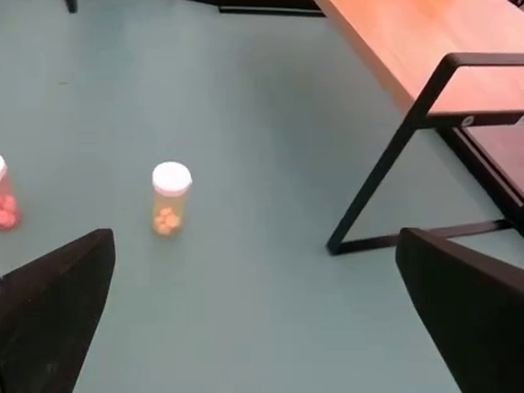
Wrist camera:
Question: Is the pale yellow bottle at [169, 196] closer to the image's right edge than to its left edge?
[A] no [B] yes
Answer: [A] no

Question: If the image were rotated by two quarter turns, would the pale yellow bottle at [169, 196] sit on the right or left?
[A] left [B] right
Answer: [B] right

